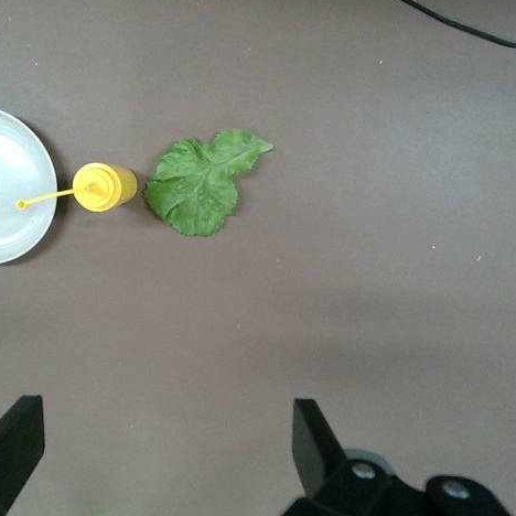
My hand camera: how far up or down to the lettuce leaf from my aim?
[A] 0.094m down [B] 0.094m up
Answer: B
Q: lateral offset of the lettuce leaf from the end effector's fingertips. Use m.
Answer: 0.003m right
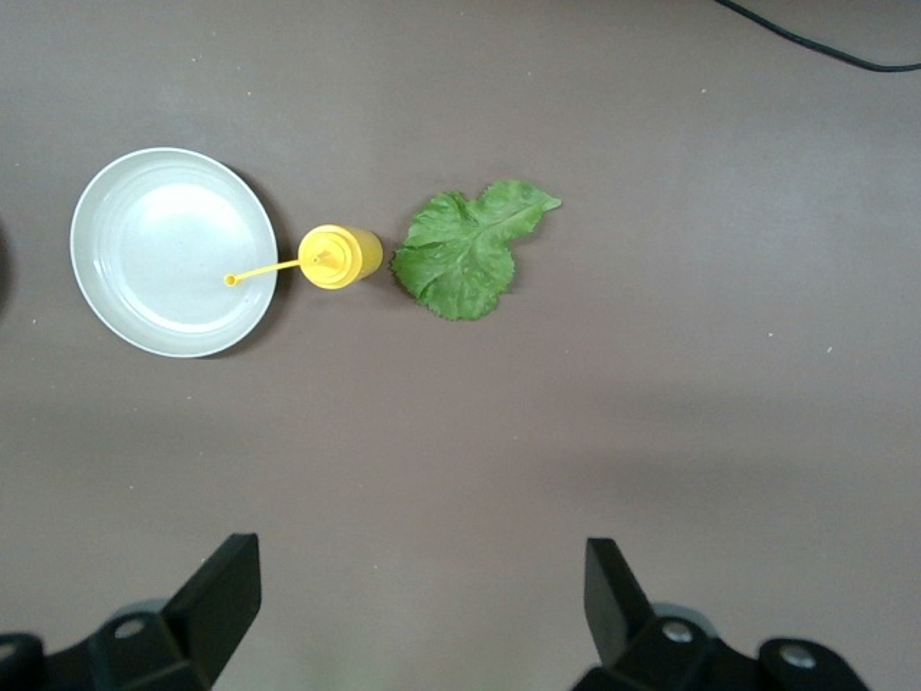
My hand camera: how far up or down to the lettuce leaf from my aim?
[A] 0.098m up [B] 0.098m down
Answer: A
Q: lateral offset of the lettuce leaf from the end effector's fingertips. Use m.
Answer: 0.003m right
